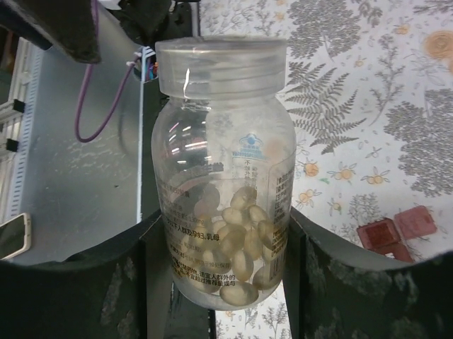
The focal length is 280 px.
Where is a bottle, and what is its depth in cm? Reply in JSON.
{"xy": [224, 138], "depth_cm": 8.7}
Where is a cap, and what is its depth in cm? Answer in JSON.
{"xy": [200, 67], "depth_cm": 8.2}
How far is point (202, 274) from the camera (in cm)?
9.8
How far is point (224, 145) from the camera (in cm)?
8.7
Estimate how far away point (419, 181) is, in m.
0.317
